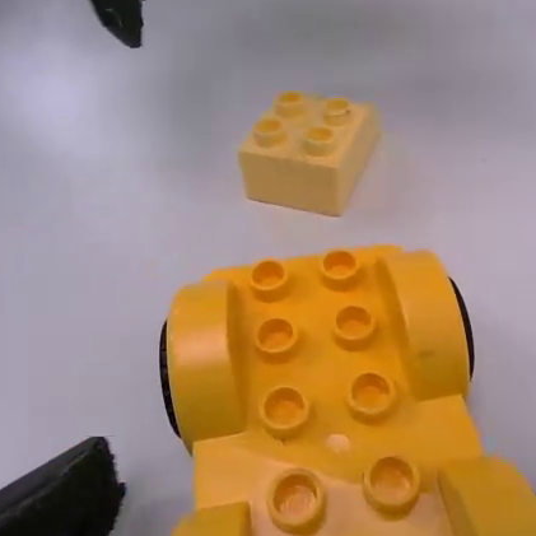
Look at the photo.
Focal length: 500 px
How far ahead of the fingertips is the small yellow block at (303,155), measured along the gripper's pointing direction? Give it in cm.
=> Approx. 7.7cm
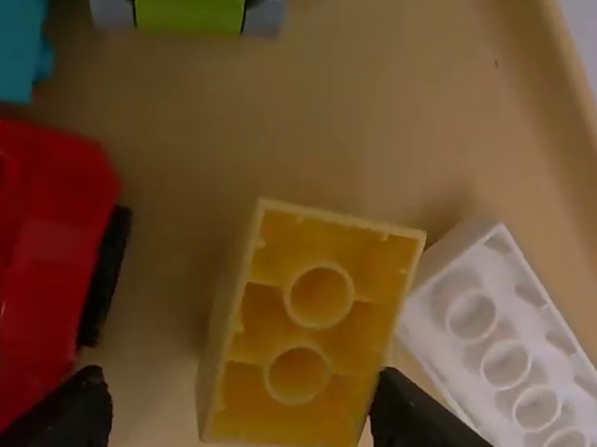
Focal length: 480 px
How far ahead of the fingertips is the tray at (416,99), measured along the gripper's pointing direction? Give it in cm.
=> Approx. 3.4cm
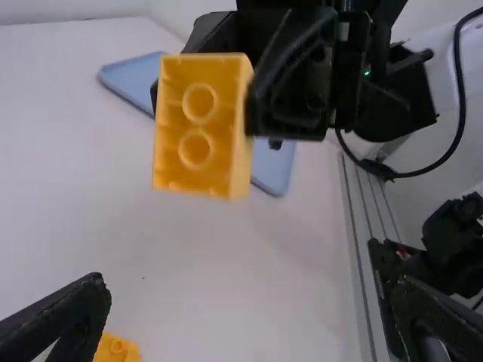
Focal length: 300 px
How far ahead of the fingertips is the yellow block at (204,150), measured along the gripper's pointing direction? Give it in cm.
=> Approx. 2.6cm
